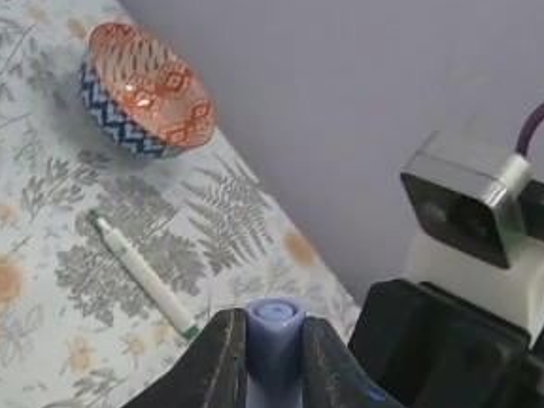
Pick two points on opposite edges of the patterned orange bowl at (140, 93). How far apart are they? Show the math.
True size: about 11.2 cm
Edge pixels: (89, 40), (194, 146)
Size in pixels = sqrt((194 - 89)^2 + (146 - 40)^2) = 149 px
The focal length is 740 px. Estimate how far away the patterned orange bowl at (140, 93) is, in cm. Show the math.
Depth = focal length * true size / size in pixels = 740 * 11.2 / 149 = 55.6 cm
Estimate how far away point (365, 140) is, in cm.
71.5
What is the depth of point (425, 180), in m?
0.255
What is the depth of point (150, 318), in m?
0.505
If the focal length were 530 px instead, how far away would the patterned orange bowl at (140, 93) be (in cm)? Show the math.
Depth = focal length * true size / size in pixels = 530 * 11.2 / 149 = 39.8 cm
